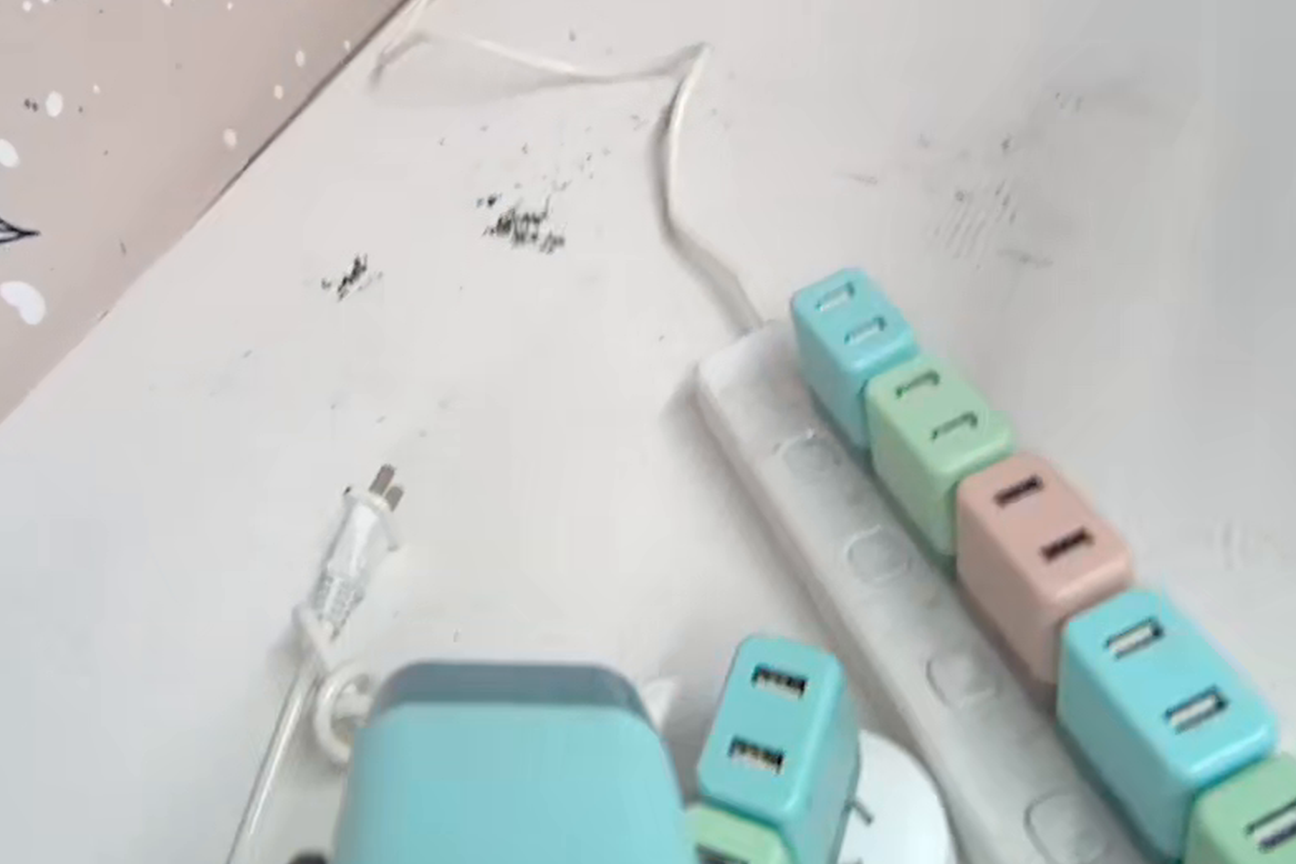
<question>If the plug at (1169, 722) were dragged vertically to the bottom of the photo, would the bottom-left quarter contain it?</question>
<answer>no</answer>
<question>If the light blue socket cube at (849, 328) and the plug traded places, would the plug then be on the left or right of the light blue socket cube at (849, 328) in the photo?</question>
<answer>left</answer>
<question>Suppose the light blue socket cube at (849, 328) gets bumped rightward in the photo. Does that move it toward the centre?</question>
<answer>no</answer>
